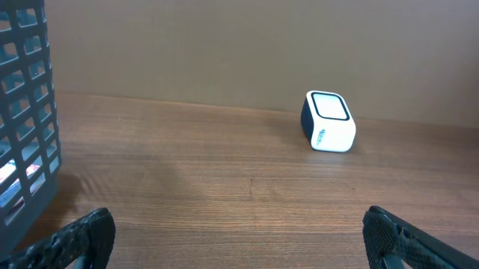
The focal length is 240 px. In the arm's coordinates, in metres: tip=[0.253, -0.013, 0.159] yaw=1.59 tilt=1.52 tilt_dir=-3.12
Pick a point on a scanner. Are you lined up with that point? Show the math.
Scanner: pixel (328, 122)
Going straight down, the gripper lands: below the picture
Error right in the picture ≈ 0.189 m
Error up in the picture ≈ 0.365 m
Picture right, in the arm's axes = (cos(yaw), sin(yaw)) = (cos(1.59), sin(1.59)) = (-0.019, 1.000)
Picture up, in the arm's axes = (-sin(yaw), cos(yaw)) = (-1.000, -0.019)
Move = error right × picture right + error up × picture up = 0.189 × (-0.019, 1.000) + 0.365 × (-1.000, -0.019) = (-0.369, 0.182) m
Goal = tip + move = (0.253, -0.013) + (-0.369, 0.182) = (-0.116, 0.169) m
Distance to move = √((-0.369)² + 0.182²) = 0.411 m
Lined up (within 0.02 m)? 0.411 ≥ 0.02, so no
